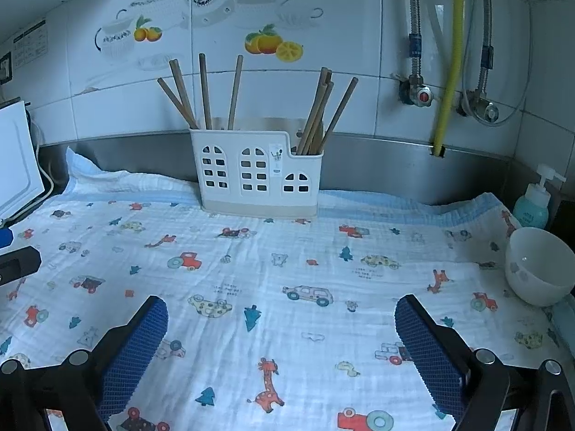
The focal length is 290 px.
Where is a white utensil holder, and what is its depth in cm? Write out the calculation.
Location: (250, 172)
Endpoints: (196, 167), (321, 168)
Apparent span = √((321 − 196)² + (168 − 167)²) = 125 px
Real span ≈ 18.7 cm
Distance = focal length × real span / apparent span = 290 × 18.7 / 125 = 43.4 cm
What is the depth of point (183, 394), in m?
0.198
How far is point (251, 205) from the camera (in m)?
0.439
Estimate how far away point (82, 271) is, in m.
0.321
